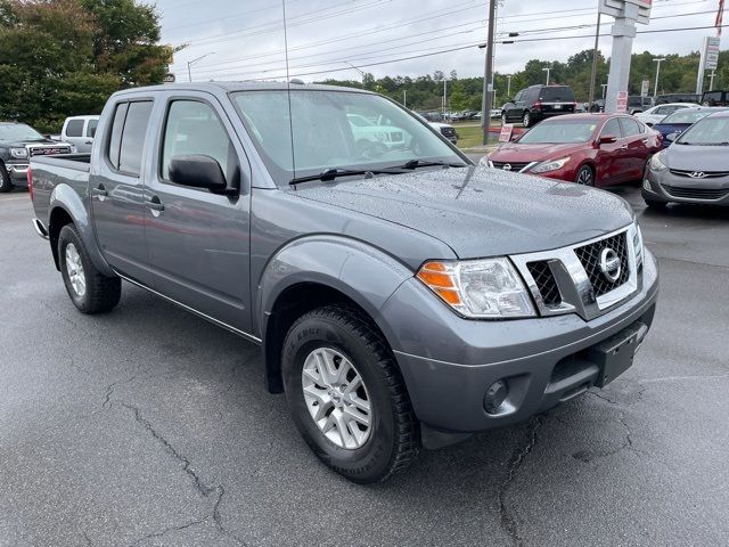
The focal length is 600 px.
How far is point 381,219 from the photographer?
8.21 ft

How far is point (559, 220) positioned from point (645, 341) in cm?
226

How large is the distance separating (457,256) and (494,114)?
6836cm

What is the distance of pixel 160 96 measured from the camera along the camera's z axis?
3.82 metres

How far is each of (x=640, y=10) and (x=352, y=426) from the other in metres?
22.1

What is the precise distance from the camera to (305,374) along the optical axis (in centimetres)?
285

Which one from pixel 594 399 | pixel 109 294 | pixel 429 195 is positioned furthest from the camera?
pixel 109 294

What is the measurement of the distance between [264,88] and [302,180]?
0.82 metres

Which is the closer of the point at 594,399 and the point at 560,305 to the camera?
the point at 560,305

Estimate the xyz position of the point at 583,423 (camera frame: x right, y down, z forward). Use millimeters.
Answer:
(1175, 803, 3230)

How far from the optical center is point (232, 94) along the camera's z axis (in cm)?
337

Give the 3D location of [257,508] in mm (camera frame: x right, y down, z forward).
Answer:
(-459, 1013, 2596)

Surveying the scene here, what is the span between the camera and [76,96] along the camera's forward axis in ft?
85.5

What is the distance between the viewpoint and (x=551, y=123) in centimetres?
1104

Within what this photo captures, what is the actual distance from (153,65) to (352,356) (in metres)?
33.2

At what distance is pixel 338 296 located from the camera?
104 inches

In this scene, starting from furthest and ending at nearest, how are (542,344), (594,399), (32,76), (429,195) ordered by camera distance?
(32,76) → (594,399) → (429,195) → (542,344)

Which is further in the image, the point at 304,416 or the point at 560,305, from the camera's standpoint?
the point at 304,416

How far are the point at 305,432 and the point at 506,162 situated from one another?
763 centimetres

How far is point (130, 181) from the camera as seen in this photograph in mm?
3930

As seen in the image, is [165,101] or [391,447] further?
[165,101]

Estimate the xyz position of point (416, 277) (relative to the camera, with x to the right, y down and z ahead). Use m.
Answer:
(0.20, 0.02, 2.30)

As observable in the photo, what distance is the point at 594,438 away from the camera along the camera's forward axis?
3.08 m
